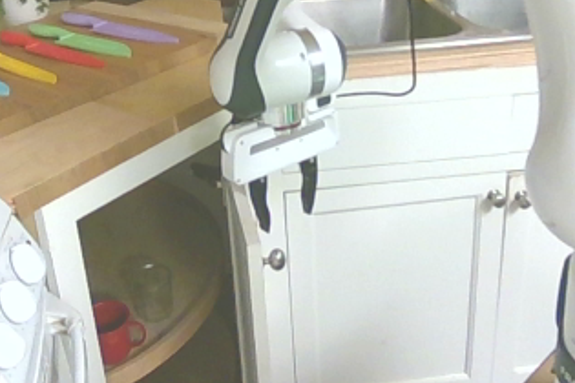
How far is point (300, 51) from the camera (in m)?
0.904
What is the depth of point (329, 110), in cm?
108.0
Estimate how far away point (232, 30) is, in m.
0.863
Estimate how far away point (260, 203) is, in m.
1.062
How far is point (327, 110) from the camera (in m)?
1.077
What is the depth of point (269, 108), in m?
0.907
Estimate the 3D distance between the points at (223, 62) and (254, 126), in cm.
17.3
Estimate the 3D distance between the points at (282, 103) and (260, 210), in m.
0.228
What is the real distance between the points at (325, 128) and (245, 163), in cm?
14.9
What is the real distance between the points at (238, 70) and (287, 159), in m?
0.248
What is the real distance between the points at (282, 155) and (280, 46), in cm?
21.7
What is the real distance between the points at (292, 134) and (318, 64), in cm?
18.5
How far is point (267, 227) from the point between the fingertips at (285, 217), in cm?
4.5
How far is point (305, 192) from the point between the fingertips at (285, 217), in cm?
5.0
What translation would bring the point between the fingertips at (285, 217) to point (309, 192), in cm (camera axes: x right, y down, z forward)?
3.7, -3.9, 0.1
